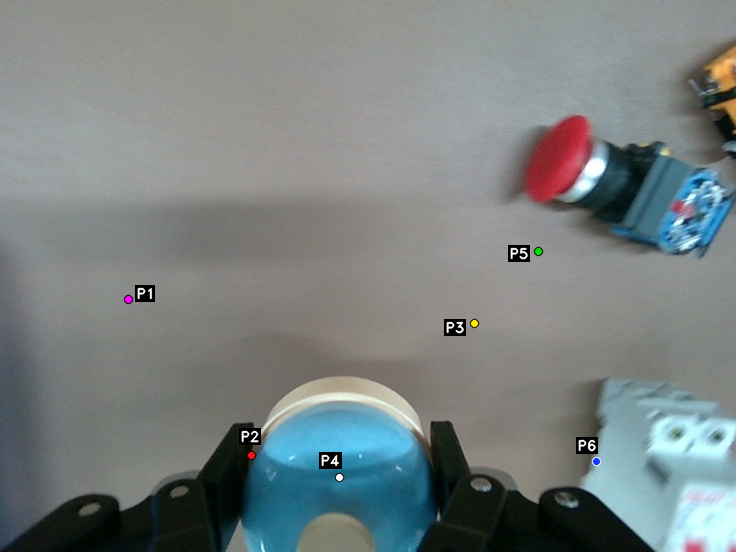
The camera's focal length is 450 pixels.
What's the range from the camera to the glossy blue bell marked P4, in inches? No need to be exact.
~5 inches
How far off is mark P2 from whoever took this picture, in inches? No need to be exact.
~6 inches
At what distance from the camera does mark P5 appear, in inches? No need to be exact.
~9 inches
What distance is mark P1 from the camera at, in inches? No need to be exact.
~9 inches
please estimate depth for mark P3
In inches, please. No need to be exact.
~9 inches
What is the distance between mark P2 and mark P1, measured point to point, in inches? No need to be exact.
~5 inches
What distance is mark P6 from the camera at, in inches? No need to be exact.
~9 inches
